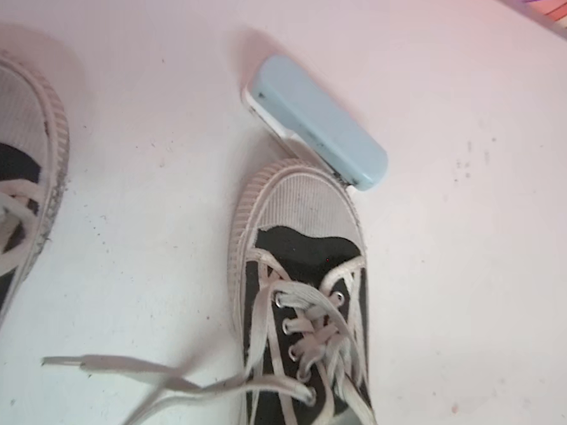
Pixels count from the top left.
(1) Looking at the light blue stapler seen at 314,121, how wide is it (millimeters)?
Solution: I'd estimate 36mm.
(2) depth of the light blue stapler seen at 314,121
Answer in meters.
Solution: Roughly 0.272m.
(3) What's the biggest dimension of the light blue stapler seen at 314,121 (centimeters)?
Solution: That's around 10.3cm.
